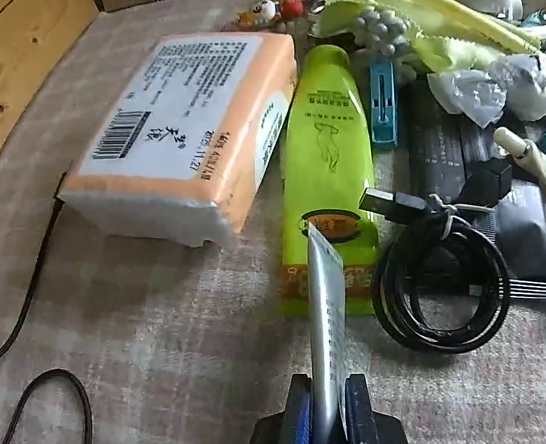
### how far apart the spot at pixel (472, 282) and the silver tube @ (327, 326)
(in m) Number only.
0.076

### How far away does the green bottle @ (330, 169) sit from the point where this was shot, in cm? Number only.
17.5

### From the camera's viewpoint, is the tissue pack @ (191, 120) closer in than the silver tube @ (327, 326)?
No.

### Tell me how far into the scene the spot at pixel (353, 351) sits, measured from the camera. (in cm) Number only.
14.4

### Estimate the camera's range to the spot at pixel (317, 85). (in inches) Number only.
7.6

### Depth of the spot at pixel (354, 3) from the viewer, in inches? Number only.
8.0

